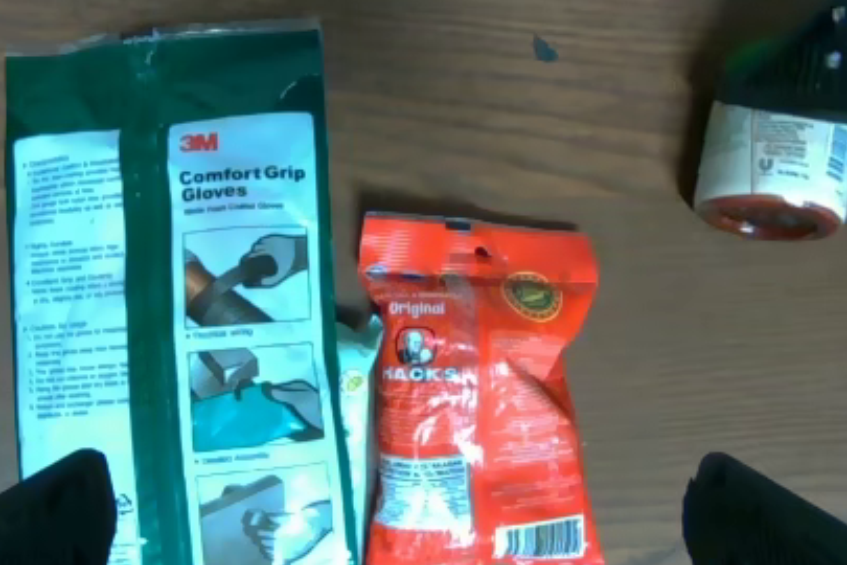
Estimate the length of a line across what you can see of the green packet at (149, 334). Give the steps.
Actual size ≈ 13.1 cm
Edges: (15, 345), (332, 321)
Size in the image = sqrt((332 - 15)^2 + (345 - 321)^2) = 318 px
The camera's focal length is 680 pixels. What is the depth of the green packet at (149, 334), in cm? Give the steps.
Distance from the camera = focal length * actual size / size in the image = 680 * 13.1 / 318 = 28.0 cm
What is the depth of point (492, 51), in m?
0.346
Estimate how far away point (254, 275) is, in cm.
27.1
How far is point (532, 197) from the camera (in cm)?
34.3
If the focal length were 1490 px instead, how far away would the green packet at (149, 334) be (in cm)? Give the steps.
Distance from the camera = focal length * actual size / size in the image = 1490 * 13.1 / 318 = 61.4 cm
